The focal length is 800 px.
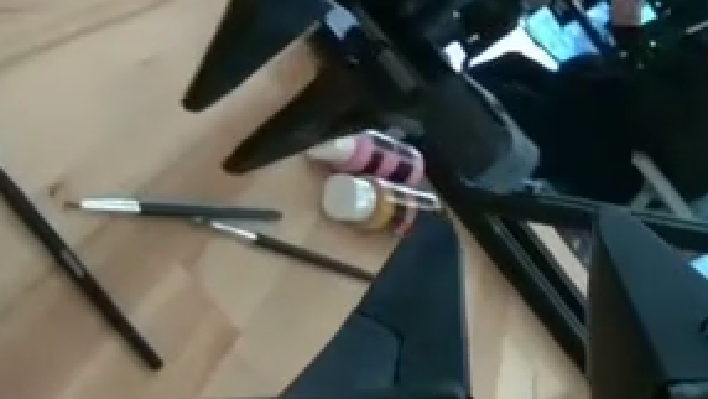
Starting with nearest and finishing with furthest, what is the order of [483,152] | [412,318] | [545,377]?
[412,318] < [483,152] < [545,377]

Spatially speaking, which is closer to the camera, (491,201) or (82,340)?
(82,340)

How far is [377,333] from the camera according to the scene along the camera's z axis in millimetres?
76

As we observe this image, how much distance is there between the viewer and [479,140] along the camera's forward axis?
0.854 feet

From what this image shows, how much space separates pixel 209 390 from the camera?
0.357 meters

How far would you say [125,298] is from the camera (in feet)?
1.134

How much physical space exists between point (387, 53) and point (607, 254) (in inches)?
8.12

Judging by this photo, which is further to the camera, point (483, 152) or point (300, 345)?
point (300, 345)

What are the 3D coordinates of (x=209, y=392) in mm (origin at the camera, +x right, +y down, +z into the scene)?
(-60, 80, 356)

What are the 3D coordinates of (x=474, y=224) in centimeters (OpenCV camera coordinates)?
(10.1, 2.0, 66.8)

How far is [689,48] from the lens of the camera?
2.054 m

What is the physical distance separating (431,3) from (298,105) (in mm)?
64

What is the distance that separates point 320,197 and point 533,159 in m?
0.239

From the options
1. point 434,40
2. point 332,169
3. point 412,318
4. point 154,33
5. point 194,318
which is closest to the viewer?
point 412,318

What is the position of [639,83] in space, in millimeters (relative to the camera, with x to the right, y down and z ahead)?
(780, -315, 2102)

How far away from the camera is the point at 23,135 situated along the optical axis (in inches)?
13.69

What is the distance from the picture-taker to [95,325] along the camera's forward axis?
1.077 feet

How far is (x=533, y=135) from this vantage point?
7.433 ft

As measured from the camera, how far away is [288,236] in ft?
1.504

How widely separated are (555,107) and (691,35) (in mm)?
418

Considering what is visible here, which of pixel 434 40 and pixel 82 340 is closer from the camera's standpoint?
pixel 434 40

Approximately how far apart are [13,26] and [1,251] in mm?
119

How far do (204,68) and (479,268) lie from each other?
37.5cm
